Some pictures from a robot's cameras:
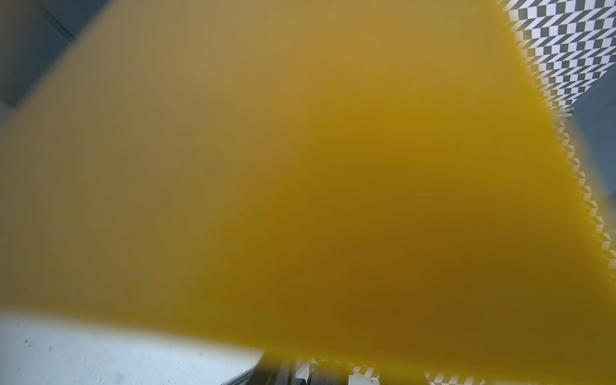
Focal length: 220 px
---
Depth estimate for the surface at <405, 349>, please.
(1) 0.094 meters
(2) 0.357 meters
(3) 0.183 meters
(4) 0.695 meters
1
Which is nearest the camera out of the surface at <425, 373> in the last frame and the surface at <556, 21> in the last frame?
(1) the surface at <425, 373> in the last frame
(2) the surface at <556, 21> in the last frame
1
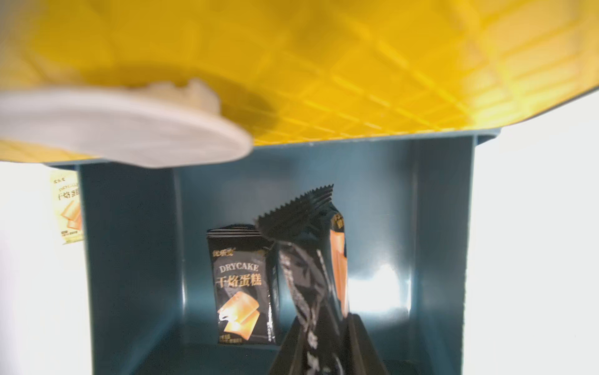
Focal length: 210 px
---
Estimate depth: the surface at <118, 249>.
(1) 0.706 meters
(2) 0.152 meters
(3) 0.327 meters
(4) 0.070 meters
2
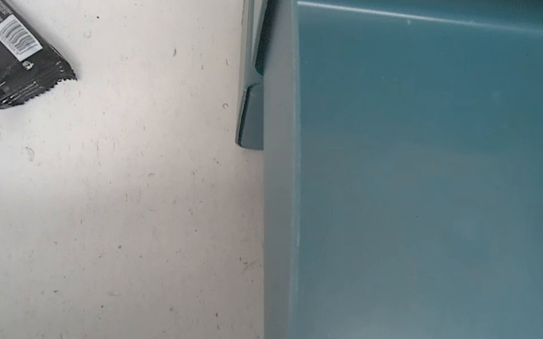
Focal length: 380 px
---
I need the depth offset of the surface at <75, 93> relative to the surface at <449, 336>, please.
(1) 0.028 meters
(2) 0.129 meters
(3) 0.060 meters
3
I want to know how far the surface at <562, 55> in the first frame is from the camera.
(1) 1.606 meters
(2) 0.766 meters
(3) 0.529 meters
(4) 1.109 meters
3
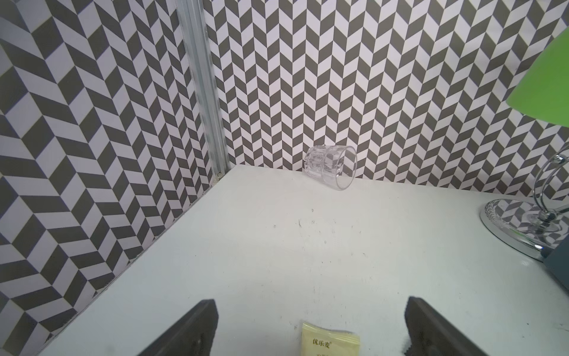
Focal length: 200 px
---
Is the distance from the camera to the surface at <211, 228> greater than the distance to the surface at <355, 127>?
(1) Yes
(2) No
2
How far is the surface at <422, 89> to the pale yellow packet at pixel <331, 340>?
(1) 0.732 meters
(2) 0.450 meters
2
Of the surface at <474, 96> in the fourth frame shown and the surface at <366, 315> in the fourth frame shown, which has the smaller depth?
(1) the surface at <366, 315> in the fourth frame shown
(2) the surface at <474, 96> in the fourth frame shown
1
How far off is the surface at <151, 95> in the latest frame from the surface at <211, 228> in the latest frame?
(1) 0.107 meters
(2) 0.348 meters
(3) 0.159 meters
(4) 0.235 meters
4
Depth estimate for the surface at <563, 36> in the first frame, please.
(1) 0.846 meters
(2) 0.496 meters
2
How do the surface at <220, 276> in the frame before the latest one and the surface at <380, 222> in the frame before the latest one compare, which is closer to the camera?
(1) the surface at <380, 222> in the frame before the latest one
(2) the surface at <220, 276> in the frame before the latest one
1
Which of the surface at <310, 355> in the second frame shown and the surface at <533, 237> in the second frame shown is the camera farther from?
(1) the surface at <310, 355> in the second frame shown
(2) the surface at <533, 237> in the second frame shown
2
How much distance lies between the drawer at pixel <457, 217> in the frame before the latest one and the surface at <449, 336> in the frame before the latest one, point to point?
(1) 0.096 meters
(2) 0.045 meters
2
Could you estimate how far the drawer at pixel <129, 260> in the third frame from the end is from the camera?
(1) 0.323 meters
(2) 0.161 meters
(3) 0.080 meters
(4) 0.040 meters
2
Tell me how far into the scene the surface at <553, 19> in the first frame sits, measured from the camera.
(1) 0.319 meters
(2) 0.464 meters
2
